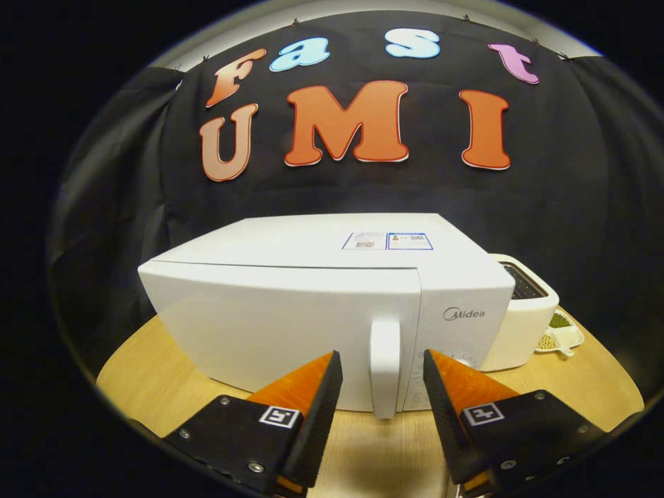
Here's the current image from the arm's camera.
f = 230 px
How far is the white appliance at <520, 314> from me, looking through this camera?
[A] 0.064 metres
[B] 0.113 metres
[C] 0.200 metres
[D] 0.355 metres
[C] 0.200 metres
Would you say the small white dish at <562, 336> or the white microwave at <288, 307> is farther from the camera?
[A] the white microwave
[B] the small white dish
[B] the small white dish
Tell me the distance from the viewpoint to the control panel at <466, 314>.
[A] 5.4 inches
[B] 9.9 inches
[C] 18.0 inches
[A] 5.4 inches
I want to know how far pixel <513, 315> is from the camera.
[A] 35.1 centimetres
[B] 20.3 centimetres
[B] 20.3 centimetres
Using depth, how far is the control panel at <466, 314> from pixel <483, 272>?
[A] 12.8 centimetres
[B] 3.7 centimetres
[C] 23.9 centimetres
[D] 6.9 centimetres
[B] 3.7 centimetres
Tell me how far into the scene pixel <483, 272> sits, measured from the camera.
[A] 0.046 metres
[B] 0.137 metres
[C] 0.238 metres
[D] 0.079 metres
[B] 0.137 metres
